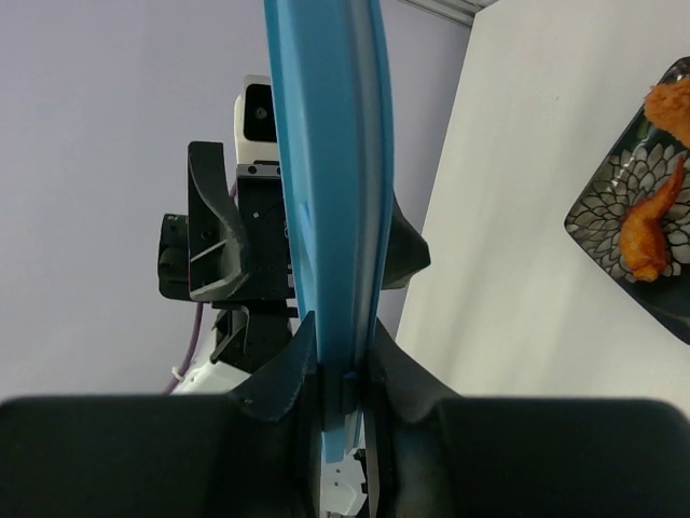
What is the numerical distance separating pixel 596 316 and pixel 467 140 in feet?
1.285

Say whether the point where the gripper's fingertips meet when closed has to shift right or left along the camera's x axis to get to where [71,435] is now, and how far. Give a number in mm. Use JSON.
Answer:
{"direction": "left", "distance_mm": 20}

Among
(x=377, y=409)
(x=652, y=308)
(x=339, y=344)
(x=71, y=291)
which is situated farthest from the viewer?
(x=71, y=291)

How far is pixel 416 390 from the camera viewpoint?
79 millimetres

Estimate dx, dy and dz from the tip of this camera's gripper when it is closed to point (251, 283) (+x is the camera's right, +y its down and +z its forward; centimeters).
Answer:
(-6.0, -0.7, 11.8)

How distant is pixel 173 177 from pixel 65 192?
169 mm

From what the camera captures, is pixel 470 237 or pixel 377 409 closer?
pixel 377 409

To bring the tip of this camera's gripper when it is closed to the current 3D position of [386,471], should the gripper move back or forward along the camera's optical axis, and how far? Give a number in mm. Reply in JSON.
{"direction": "back", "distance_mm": 93}

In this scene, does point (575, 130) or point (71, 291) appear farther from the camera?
point (71, 291)

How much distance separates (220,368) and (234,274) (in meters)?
0.214

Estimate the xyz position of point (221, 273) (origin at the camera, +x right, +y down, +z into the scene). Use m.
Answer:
(-0.074, 0.006, 0.243)

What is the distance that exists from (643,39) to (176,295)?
1.737ft

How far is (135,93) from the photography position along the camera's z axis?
667mm

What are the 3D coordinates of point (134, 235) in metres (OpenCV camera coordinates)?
(-0.369, -0.048, 0.720)

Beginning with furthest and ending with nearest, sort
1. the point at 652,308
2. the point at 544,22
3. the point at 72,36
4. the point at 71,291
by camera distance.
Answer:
the point at 71,291, the point at 72,36, the point at 544,22, the point at 652,308

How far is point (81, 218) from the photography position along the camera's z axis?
27.27 inches

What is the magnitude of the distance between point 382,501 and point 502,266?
0.563 meters

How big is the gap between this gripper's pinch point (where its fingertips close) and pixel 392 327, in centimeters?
75.1

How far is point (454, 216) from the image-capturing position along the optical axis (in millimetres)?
724

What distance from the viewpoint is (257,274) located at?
0.270 m

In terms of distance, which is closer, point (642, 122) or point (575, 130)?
point (642, 122)

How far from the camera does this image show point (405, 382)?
8.3cm

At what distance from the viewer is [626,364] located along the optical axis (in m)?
0.403

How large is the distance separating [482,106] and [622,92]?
10.40 inches

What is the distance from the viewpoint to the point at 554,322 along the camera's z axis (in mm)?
493

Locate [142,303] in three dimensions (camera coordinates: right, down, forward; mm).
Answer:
(-370, 72, 752)

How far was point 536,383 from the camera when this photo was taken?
50.3 centimetres
